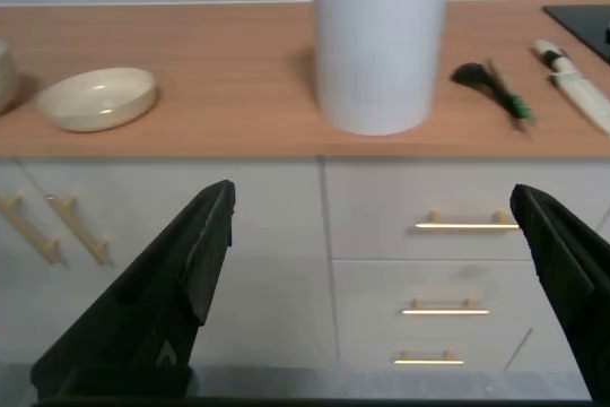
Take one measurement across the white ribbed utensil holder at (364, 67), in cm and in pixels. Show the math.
Physical span: about 13.6 cm
Endpoints: (316, 67), (436, 67)
Apparent span = 436 - 316 = 120 px
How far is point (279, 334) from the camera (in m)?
0.819
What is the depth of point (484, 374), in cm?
91.8
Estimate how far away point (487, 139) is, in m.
0.413
